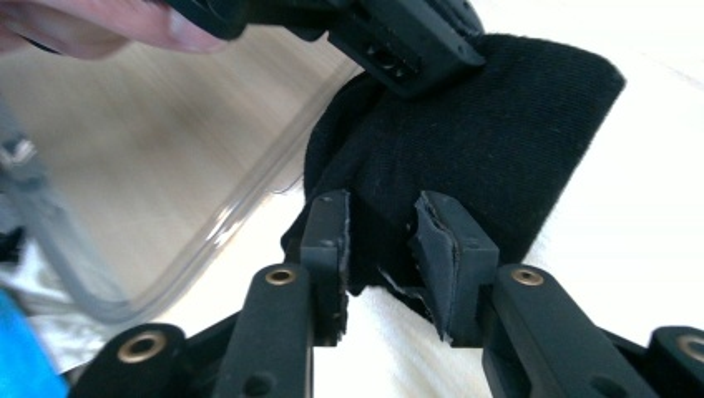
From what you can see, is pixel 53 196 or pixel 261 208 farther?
pixel 53 196

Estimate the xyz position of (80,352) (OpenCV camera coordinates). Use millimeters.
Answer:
(-160, 91, 211)

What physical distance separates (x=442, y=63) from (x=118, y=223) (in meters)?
0.16

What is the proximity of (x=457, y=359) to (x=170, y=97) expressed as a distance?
17.8 centimetres

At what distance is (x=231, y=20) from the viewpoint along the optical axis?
0.250 feet

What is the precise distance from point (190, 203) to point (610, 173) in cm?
16.9

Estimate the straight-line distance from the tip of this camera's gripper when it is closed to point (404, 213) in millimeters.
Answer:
17

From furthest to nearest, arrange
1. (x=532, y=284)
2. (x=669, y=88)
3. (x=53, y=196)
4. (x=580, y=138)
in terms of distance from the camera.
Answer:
(x=53, y=196) > (x=669, y=88) > (x=580, y=138) > (x=532, y=284)

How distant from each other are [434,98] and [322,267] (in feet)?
0.23

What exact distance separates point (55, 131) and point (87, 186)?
0.149 feet

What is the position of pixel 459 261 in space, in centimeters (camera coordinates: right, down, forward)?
(2.0, 1.2, 6.8)

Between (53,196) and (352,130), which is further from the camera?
(53,196)

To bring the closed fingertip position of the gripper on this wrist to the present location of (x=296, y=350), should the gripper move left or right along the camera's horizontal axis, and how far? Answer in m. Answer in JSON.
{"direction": "left", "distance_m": 0.017}

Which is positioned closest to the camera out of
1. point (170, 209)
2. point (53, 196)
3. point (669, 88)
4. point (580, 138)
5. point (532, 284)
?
point (532, 284)

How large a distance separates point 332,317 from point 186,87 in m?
0.16

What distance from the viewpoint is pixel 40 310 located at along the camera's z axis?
8.98 inches

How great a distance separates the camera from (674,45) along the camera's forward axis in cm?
12.8

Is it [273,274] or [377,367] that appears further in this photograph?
[377,367]

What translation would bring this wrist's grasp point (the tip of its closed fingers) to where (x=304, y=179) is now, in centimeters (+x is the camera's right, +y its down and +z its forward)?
(-2.4, -1.2, 0.3)

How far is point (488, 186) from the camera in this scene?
9.1cm

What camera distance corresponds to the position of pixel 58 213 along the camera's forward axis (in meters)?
0.18

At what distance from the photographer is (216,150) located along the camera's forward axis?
0.17 meters

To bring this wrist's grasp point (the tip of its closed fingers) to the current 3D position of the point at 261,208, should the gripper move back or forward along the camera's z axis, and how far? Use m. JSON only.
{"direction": "forward", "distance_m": 0.043}

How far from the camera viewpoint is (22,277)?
9.73 inches

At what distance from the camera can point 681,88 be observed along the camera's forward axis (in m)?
0.12

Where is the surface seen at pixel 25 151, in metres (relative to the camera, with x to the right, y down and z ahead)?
(-0.183, -0.026, 0.201)

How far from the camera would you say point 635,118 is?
0.413 ft
